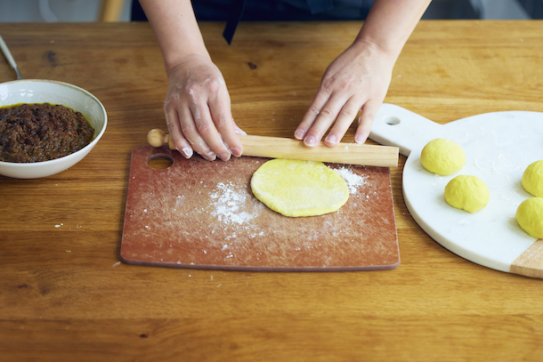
Prompt: Exceeds 4 inches in width: the dough ball on marble board at (x=442, y=156)?
Options: Yes | No
Response: No

Prompt: What's the overall length of the terracotta cutting board at (x=244, y=223)?
Options: 40.8 inches | 12.1 inches | 22.2 inches
Response: 12.1 inches

Prompt: Give the true size of the wooden rolling pin along its longest axis.
Options: 12.1 inches | 18.6 inches
Response: 12.1 inches

Prompt: What's the real length of the yellow dough at (x=299, y=188), longest dimension?
Options: 7.7 inches | 4.6 inches | 12.8 inches | 21.5 inches
Response: 4.6 inches

